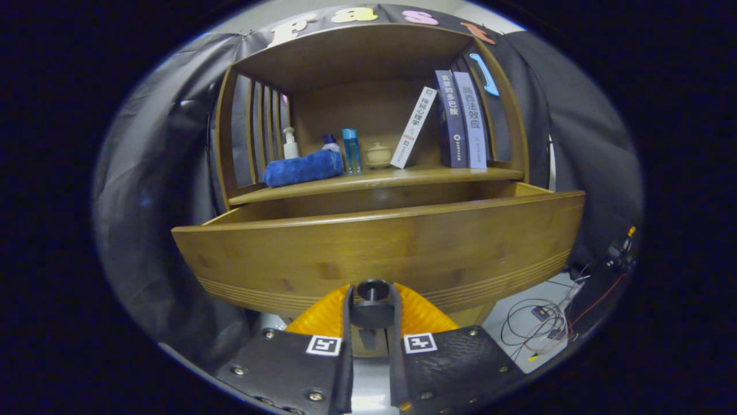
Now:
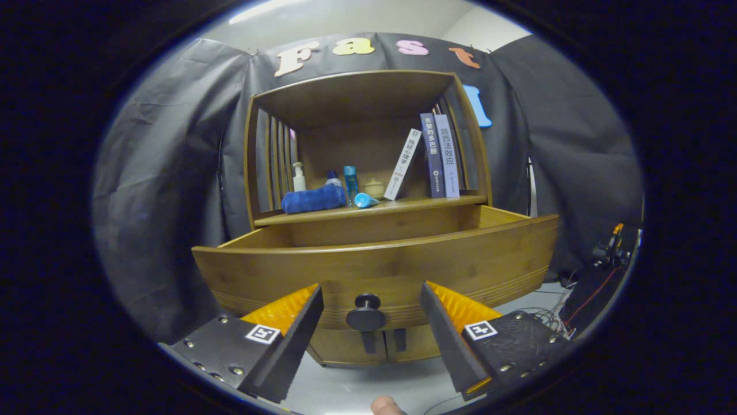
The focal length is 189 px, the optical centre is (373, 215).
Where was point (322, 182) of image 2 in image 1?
[317, 148]
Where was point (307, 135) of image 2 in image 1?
[301, 100]
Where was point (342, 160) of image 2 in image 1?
[341, 124]
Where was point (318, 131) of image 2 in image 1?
[314, 93]
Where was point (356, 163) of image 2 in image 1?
[357, 127]
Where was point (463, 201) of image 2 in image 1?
[493, 175]
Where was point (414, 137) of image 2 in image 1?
[428, 96]
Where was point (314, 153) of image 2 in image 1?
[309, 118]
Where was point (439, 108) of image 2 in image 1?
[457, 68]
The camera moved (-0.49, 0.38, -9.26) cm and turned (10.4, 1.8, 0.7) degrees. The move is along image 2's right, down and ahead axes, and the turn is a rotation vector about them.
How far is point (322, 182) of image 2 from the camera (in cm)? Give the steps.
In image 1: (317, 148)
Lens distortion: too large to triangulate
Estimated depth ≈ 69.4 cm
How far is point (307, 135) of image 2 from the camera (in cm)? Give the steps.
In image 1: (301, 100)
Lens distortion: too large to triangulate
Estimated depth ≈ 66.5 cm
